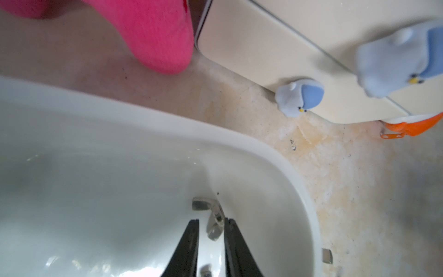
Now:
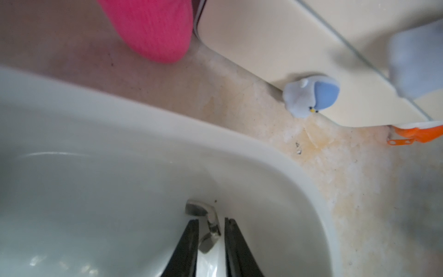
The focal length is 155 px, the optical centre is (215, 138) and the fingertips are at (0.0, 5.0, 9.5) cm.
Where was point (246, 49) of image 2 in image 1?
[241, 57]
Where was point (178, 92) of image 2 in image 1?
[182, 98]
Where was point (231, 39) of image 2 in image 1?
[227, 50]
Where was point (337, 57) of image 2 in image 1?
[319, 63]
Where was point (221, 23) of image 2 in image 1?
[218, 39]
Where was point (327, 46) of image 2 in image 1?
[308, 54]
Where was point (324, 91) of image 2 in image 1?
[311, 92]
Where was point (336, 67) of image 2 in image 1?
[319, 71]
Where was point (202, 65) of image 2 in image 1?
[203, 74]
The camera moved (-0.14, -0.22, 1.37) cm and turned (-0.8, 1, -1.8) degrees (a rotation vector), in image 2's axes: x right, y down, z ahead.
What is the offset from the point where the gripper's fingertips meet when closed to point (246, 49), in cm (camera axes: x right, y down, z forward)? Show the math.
In image 1: (241, 57)
Lens distortion: small
With the camera's turn undone = (241, 57) rotated by (0.8, -1, 1.8) degrees = (241, 55)
Shift in y = 55 − 49 = 6 px, too small to triangulate
Depth by eye ≈ 9.5 cm
Right of the camera ≈ 1.9 cm
Down from the camera ≈ -5.2 cm
From the fingertips = (right, down, depth) − fingertips = (1.9, -5.2, 9.5) − (0.0, 5.0, 9.5) = (1.9, -10.2, 0.0) cm
Is that point where the fingertips would close? no
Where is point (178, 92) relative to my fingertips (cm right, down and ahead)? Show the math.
In image 1: (182, 98)
Lens distortion: small
With the camera's turn undone = (182, 98) rotated by (0.8, -1, 1.8) degrees = (180, 94)
Shift in x = 180 − 178 = 2 px, too small to triangulate
Depth by eye ≈ 10.2 cm
Right of the camera = (x − centre x) × depth / focal length = (178 − 215) × 10.2 / 155 = -2.4 cm
Down from the camera = (y − centre y) × depth / focal length = (92 − 138) × 10.2 / 155 = -3.0 cm
From the fingertips = (right, down, depth) − fingertips = (-2.4, -3.0, 10.2) − (0.0, 5.0, 9.5) = (-2.4, -8.0, 0.7) cm
Is that point where the fingertips would close? no
